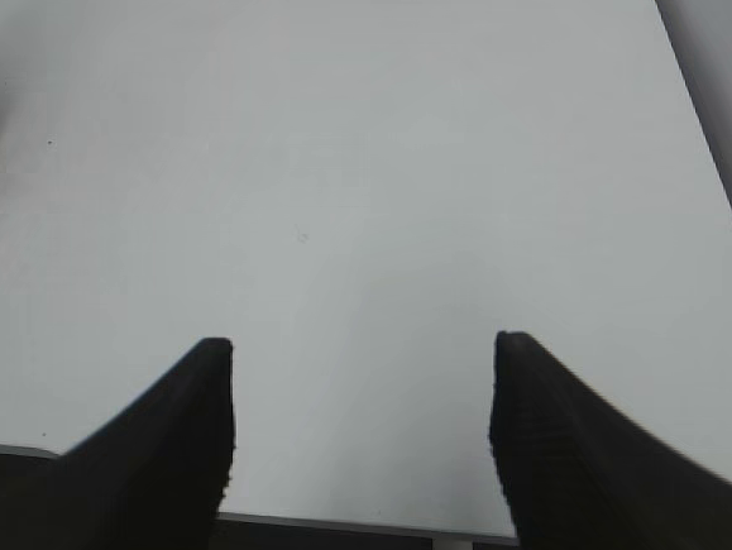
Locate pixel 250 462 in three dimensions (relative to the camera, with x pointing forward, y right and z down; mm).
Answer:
(340, -62, 100)

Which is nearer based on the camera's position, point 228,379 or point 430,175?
point 228,379

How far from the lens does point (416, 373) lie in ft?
1.221

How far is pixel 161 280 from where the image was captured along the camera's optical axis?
0.402m

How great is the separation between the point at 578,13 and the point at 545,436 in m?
0.599

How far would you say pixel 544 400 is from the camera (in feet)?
0.303

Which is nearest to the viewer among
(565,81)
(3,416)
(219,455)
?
(219,455)

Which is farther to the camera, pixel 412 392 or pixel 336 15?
pixel 336 15

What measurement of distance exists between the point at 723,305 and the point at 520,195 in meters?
0.150

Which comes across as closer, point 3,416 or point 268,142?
point 3,416

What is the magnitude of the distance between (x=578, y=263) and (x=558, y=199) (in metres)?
0.058

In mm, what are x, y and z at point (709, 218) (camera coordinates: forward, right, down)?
(447, 248, -41)

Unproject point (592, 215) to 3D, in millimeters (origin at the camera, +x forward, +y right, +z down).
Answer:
(444, 163, -43)

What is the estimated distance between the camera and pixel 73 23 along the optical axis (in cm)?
54.9

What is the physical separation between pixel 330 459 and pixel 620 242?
9.77 inches

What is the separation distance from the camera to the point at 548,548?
9.3 cm

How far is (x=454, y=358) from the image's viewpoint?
378 mm

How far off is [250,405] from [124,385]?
7.3 cm

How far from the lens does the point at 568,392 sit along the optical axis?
9.4 cm

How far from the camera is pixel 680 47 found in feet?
1.931

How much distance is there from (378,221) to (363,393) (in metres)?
0.129

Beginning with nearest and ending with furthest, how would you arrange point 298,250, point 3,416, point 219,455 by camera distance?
point 219,455 < point 3,416 < point 298,250

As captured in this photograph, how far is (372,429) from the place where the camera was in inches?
13.86
